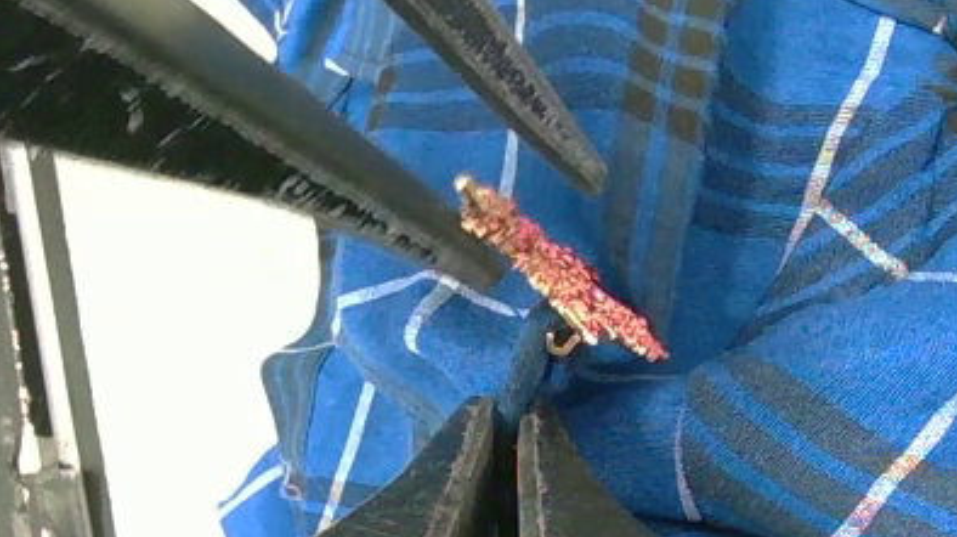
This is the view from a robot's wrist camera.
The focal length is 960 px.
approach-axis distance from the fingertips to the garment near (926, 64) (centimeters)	8.0
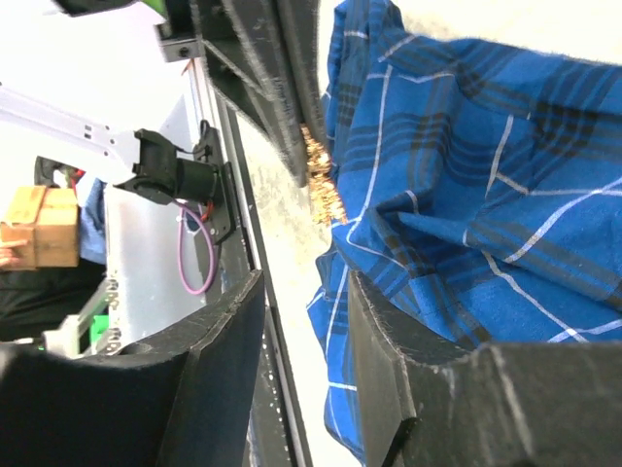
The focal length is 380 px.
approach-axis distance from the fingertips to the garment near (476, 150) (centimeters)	13.1
